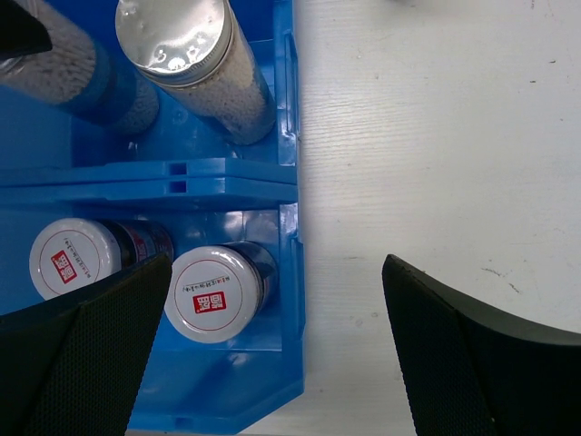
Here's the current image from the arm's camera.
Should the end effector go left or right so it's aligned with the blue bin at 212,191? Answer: Measured against the claw, the blue bin lies left.
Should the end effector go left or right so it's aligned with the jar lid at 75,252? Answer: Measured against the claw, the jar lid at 75,252 lies left.
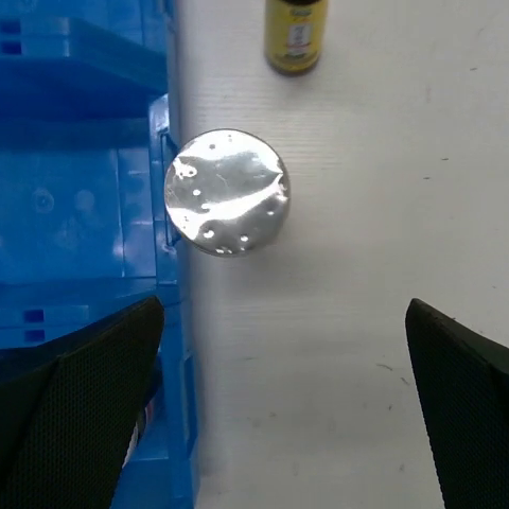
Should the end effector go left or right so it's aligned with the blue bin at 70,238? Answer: Measured against the claw, the blue bin lies left.
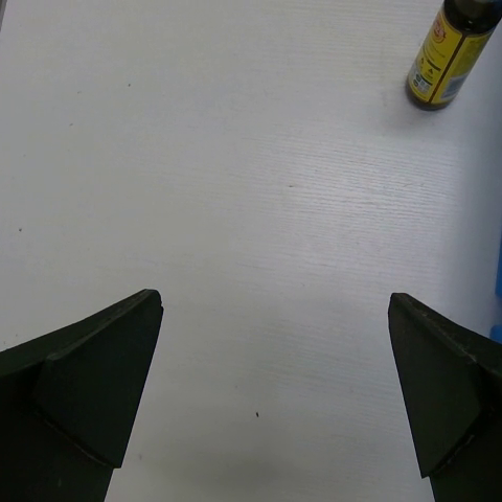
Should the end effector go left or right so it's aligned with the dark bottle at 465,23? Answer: Measured against the claw, the dark bottle at 465,23 lies right.
